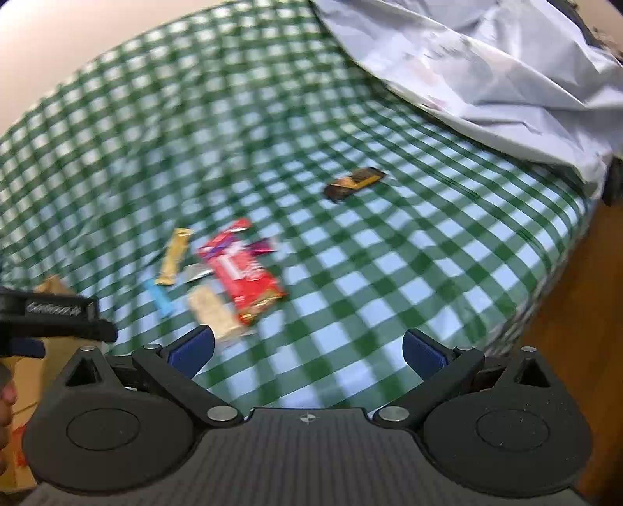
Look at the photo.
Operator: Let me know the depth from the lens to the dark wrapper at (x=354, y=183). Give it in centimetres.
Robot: 49.9
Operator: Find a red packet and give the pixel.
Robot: (x=243, y=274)
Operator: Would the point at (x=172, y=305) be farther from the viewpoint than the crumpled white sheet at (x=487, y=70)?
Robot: no
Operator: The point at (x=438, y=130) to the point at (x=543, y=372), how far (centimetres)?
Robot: 68.4
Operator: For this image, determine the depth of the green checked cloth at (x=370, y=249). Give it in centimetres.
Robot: 39.7
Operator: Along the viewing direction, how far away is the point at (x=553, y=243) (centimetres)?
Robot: 31.9
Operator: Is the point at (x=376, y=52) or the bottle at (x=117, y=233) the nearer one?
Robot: not in view
